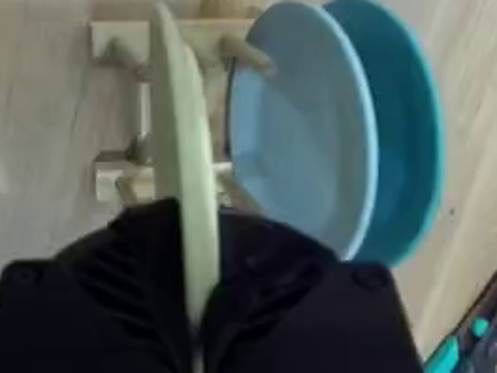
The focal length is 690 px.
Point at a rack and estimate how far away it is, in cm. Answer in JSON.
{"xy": [119, 42], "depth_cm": 30.3}
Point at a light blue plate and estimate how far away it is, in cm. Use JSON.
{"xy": [305, 129], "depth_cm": 27.3}
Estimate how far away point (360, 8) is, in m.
0.26
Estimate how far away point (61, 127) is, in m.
0.33
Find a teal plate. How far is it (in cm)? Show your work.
Pixel: (407, 129)
Edges: (375, 3), (407, 255)
Apparent span = √((407 − 375)² + (255 − 3)²) = 254 px
Real span ≈ 9.5 cm
Depth = focal length × real span / apparent span = 690 × 9.5 / 254 = 25.8 cm
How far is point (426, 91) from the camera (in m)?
0.24
